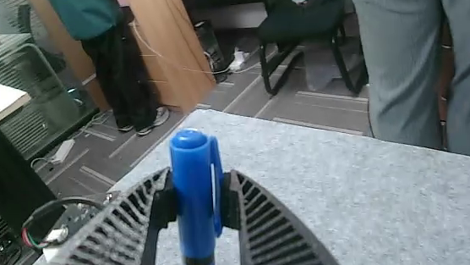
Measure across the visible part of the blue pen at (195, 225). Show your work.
Physical span ≈ 1.5 cm
Endpoints: (179, 227), (220, 224)
Span in the image = √((220 - 179)² + (227 - 224)²) = 41 px
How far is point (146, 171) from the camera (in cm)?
67.5
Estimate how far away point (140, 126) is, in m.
2.04
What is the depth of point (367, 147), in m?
0.53
